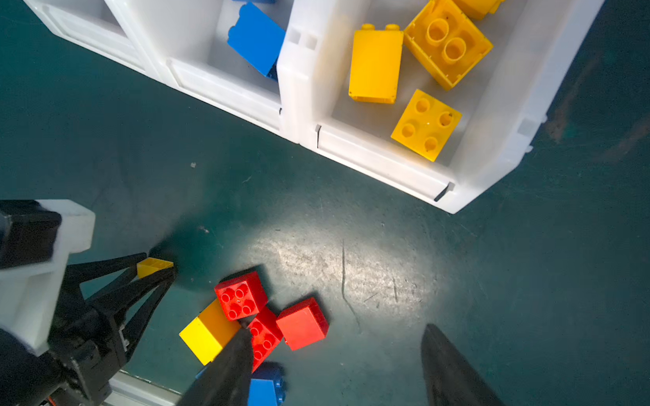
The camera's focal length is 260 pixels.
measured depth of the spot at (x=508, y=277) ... 20.8 cm
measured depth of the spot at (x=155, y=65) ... 19.6 cm
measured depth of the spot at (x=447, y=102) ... 19.5 cm
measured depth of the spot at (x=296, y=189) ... 23.7 cm
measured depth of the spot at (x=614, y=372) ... 20.2 cm
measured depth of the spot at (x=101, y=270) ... 24.3 cm
